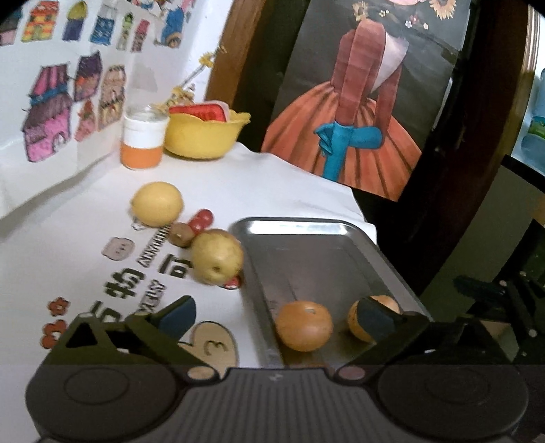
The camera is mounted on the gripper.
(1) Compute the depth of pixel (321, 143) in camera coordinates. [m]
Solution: Approximately 0.886 metres
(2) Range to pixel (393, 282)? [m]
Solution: Approximately 0.304 metres
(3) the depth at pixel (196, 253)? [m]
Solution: Approximately 0.225 metres
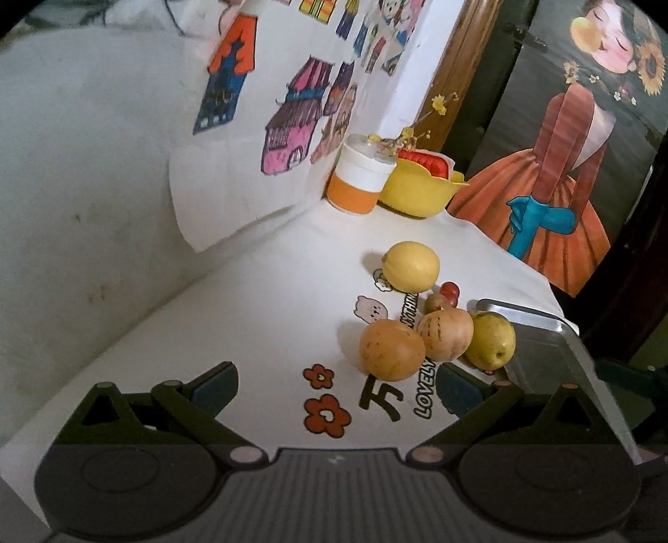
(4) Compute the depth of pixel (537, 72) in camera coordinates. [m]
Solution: Approximately 0.579 metres
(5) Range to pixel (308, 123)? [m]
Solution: Approximately 0.261 metres
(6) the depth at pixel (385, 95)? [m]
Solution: Approximately 0.525 metres
